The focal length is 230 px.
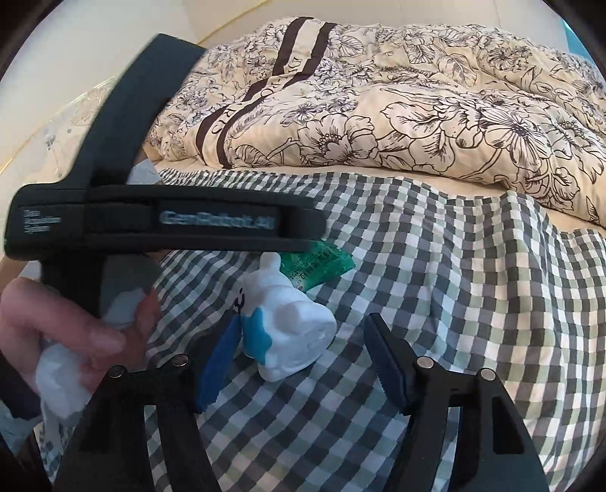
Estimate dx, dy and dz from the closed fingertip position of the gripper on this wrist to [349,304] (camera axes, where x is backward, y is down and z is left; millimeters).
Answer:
(-12, -5, -28)

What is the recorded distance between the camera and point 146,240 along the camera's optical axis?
58mm

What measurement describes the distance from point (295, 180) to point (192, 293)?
17.2 centimetres

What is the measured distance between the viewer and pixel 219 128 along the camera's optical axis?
0.41 meters

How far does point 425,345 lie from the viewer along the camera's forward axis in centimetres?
10.6

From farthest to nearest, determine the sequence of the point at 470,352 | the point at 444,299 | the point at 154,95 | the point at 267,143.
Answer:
the point at 267,143 → the point at 444,299 → the point at 470,352 → the point at 154,95

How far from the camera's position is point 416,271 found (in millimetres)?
140

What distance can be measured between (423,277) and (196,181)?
1.317ft

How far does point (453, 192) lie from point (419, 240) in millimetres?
82

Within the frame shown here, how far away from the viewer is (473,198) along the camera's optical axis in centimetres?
16.7

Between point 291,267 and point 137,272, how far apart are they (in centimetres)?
10.6

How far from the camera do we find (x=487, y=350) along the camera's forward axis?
0.299 ft

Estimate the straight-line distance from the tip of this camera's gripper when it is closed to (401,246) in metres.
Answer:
0.09

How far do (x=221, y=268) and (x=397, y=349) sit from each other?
0.523 feet

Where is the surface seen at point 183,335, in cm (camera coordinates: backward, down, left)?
(-15.4, 6.2, 9.0)

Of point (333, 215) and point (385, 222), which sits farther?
point (333, 215)

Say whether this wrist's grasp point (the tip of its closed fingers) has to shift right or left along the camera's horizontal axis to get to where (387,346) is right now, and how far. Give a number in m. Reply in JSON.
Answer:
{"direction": "right", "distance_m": 0.034}

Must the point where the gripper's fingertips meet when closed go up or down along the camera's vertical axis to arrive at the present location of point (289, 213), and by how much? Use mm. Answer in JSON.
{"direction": "up", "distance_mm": 50}

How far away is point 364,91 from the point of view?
267 millimetres

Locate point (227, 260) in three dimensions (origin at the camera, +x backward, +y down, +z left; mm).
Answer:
(-204, 6, 68)

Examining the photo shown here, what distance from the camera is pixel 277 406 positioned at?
10.6 centimetres

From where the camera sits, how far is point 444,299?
0.398 ft

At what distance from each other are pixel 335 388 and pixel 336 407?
1.0cm

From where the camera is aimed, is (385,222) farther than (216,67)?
No

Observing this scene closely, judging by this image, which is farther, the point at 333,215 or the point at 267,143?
the point at 267,143

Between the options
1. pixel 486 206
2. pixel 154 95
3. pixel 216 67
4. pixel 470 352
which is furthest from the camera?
pixel 216 67

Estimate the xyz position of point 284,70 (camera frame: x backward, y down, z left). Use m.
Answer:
(-0.475, -0.486, 0.048)
